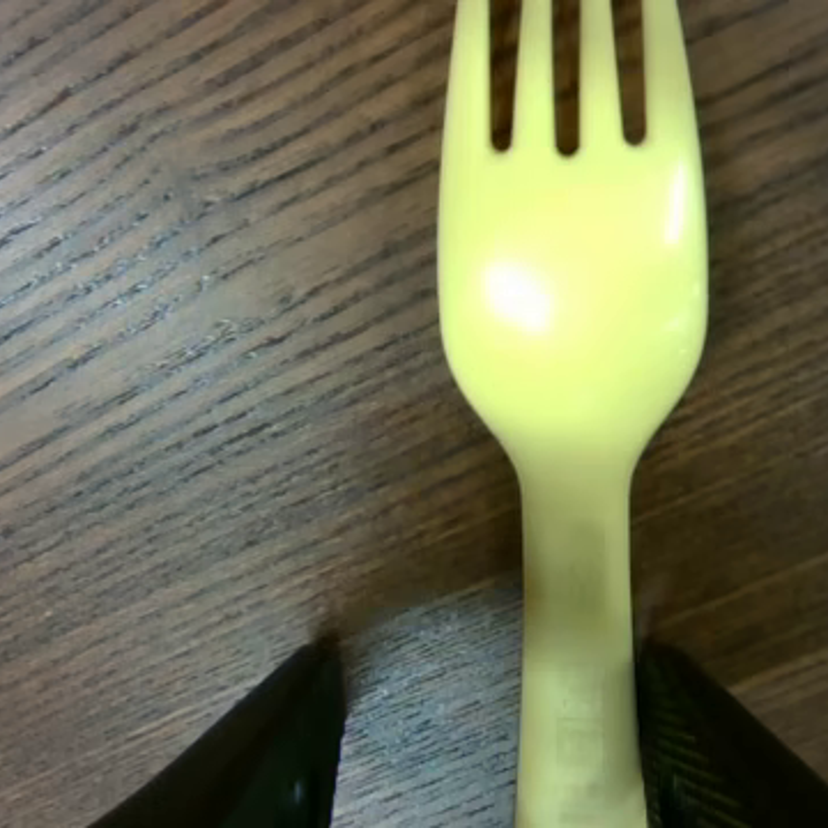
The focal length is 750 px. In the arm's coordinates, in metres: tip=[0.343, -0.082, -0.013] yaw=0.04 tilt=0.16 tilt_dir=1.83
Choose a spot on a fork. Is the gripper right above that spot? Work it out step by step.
Fork: at (573, 261)
Spot straight below the gripper: (488, 674)
Offset right in the picture ≈ 0.008 m
Offset up in the picture ≈ 0.054 m
Picture right, in the arm's axes = (cos(yaw), sin(yaw)) = (cos(0.04), sin(0.04)) = (0.999, 0.040)
Picture up, in the arm's axes = (-sin(yaw), cos(yaw)) = (-0.040, 0.999)
Move = offset right × picture right + offset up × picture up = 0.008 × (0.999, 0.040) + 0.054 × (-0.040, 0.999) = (0.006, 0.054) m
Goal = tip + move = (0.343, -0.082) + (0.006, 0.054) = (0.349, -0.028) m
Distance to move = √(0.006² + 0.054²) = 0.054 m
Lined up (within 0.02 m)? 0.054 ≥ 0.02, so no
